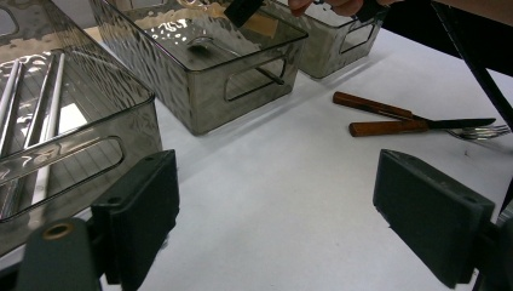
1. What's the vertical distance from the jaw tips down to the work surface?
11.0 cm
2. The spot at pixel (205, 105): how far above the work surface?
3.7 cm
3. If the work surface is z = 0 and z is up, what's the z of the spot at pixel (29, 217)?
2.4 cm
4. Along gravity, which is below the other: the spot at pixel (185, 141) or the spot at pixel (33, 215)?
The spot at pixel (185, 141)
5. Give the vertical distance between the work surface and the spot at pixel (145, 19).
1.6 cm
